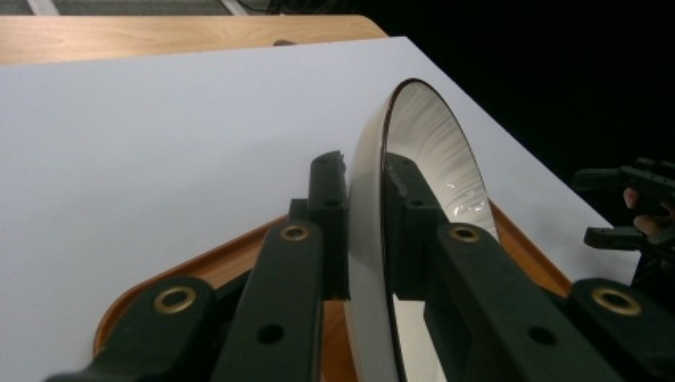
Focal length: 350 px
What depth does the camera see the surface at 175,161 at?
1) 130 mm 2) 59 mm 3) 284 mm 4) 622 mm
3
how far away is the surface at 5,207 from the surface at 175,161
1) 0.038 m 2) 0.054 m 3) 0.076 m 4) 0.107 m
4
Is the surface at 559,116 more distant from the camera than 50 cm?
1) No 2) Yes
2
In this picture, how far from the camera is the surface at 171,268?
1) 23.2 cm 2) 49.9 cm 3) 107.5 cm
1
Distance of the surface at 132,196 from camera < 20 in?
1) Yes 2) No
1
